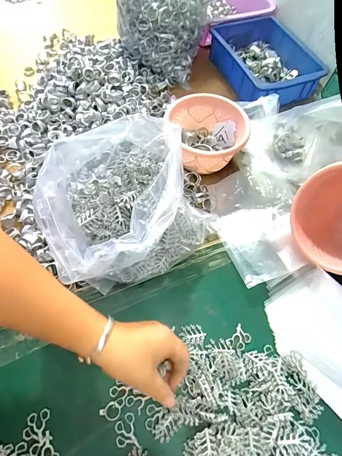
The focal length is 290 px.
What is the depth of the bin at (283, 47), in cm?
67.0
